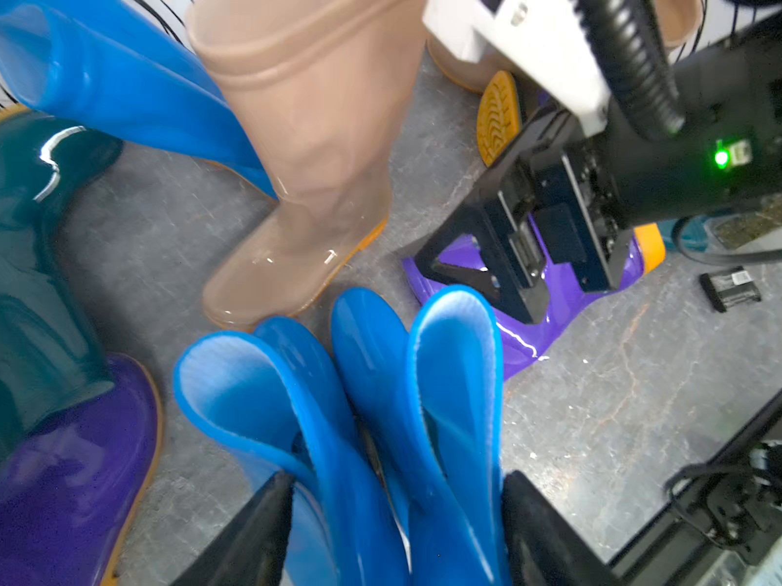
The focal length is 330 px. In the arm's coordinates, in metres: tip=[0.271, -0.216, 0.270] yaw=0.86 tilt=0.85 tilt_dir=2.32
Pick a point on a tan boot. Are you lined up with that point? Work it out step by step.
Tan boot: pixel (312, 66)
Going straight down, the gripper lands at: (368, 449)
Offset right in the picture ≈ -0.043 m
Offset up in the picture ≈ 0.178 m
Picture right, in the arm's axes = (cos(yaw), sin(yaw)) = (cos(0.86), sin(0.86)) = (0.652, 0.758)
Picture up, in the arm's axes = (-sin(yaw), cos(yaw)) = (-0.758, 0.652)
Move = offset right * picture right + offset up * picture up = -0.043 * (0.652, 0.758) + 0.178 * (-0.758, 0.652) = (-0.163, 0.083) m
Target = tip + move = (0.271, -0.216) + (-0.163, 0.083) = (0.108, -0.133) m
Length of the move = sqrt((-0.163)^2 + 0.083^2) = 0.183 m
Lined up (within 0.02 m)? 0.183 >= 0.02, so no
